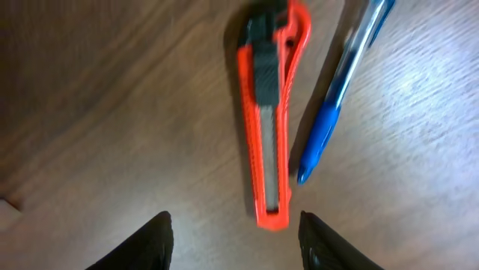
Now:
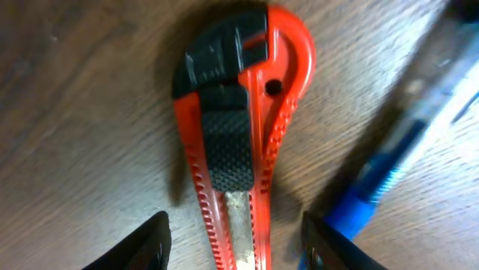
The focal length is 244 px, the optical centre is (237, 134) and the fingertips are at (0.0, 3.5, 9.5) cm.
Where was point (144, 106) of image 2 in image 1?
[215, 58]
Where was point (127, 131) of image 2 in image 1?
[204, 75]
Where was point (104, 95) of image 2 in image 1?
[194, 52]
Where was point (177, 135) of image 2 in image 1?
[234, 76]
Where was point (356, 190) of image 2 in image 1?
[326, 103]
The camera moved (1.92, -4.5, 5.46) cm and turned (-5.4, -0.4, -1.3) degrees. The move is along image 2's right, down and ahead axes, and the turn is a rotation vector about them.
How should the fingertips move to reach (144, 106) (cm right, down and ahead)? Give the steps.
Same point in image 1: (215, 58)
Lens distortion: small
With the camera's turn undone = (215, 58) rotated by (5.4, 0.4, 1.3) degrees = (218, 32)
Shift in x = 218 - 144 = 74 px
Pixels from centre = 218 - 237 = -19 px
Depth = (focal length * move right - pixels from centre * move ahead) / shift = (244 * 1.92 - (-19) * 5.46) / 74 = (468.48 - (-103.74)) / 74 = 572.22 / 74 = 7.7 cm
Right of the camera = (x - centre x) * depth / focal length = (144 - 237) * 7.7 / 244 = -2.9 cm
Down from the camera = (y - centre y) * depth / focal length = (106 - 134) * 7.7 / 244 = -0.9 cm
From the fingertips = (right, down, depth) - fingertips = (-2.9, -0.9, 7.7) - (0.0, 3.5, 9.5) = (-2.9, -4.4, -1.8) cm
Would closing now pinch that exact spot? no
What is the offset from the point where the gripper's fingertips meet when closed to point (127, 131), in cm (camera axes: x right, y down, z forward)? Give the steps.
Same point in image 1: (204, 75)
Lens distortion: small
With the camera's turn undone = (204, 75) rotated by (5.4, 0.4, 1.3) degrees = (206, 49)
Shift in y = 49 - 131 = -82 px
Pixels from centre = 49 - 134 = -85 px
Depth = (focal length * move down - pixels from centre * move ahead) / shift = (244 * (-4.5) - (-85) * 5.46) / (-82) = (-1098 - (-464.1)) / (-82) = -633.9 / (-82) = 7.7 cm
Right of the camera = (x - centre x) * depth / focal length = (127 - 237) * 7.7 / 244 = -3.5 cm
Down from the camera = (y - centre y) * depth / focal length = (131 - 134) * 7.7 / 244 = -0.1 cm
From the fingertips = (right, down, depth) - fingertips = (-3.5, -0.1, 7.7) - (0.0, 3.5, 9.5) = (-3.5, -3.6, -1.8) cm
Would closing now pinch that exact spot? no
